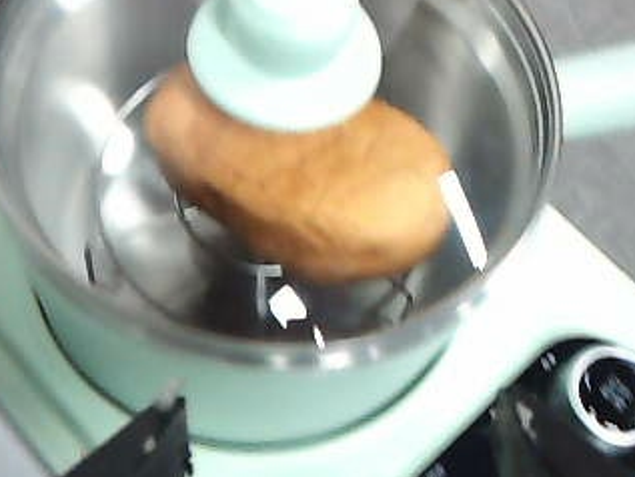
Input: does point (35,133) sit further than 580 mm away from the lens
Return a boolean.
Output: false
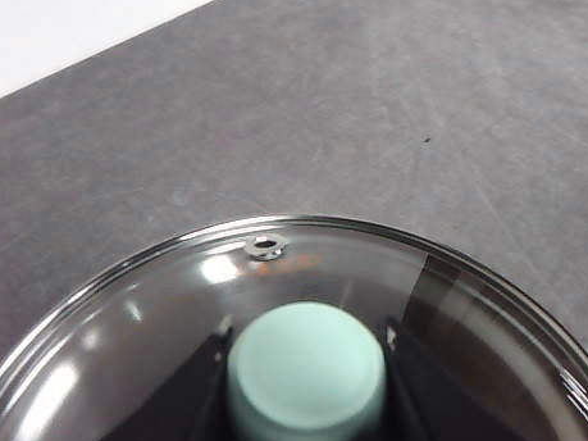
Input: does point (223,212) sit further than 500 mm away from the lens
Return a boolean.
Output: false
